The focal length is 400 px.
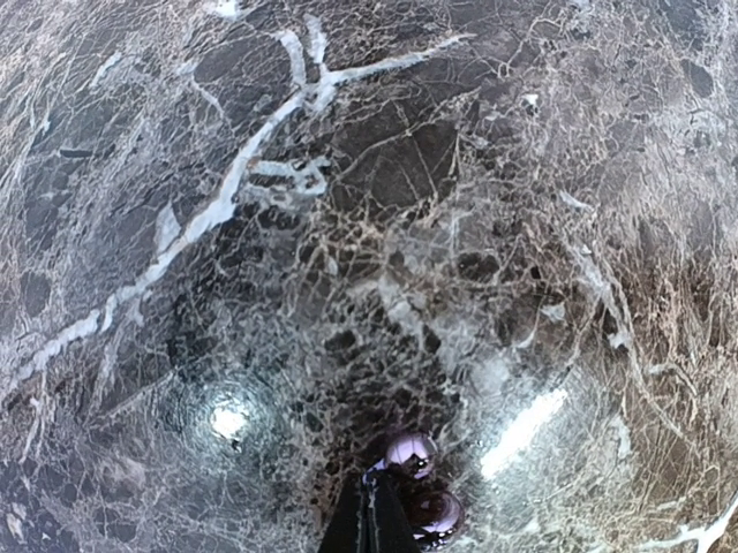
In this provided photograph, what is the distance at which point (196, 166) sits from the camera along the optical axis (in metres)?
0.101

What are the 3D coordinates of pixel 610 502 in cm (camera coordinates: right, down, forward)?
(7.9, 7.1, 9.3)

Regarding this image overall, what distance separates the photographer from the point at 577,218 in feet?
0.315

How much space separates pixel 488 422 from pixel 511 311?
0.098ft

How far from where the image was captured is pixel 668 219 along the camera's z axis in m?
0.095

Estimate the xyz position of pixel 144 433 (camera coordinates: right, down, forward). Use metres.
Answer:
(-0.064, 0.046, 0.100)

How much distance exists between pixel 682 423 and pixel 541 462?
54mm

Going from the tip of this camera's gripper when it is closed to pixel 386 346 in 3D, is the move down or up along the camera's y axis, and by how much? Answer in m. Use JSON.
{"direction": "up", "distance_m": 0.037}

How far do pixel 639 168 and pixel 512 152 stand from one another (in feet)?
0.142

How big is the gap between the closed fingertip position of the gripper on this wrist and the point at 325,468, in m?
0.013

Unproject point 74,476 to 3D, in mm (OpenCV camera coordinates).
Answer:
(-99, 69, 101)

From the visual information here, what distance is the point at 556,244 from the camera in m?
0.096

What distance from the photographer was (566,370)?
0.312ft

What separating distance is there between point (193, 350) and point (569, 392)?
0.339 feet

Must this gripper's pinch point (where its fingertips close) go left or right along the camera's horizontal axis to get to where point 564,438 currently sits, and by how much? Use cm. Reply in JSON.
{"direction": "right", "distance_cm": 5.5}

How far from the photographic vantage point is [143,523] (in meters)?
0.099

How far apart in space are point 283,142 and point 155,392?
79 mm

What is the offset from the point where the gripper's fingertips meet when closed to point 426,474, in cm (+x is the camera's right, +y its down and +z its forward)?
(1.5, -0.2, 0.3)

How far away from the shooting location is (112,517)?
3.93 inches

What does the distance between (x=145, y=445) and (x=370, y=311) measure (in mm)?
79

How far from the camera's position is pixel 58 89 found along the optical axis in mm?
105

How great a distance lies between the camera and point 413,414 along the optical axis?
97 mm
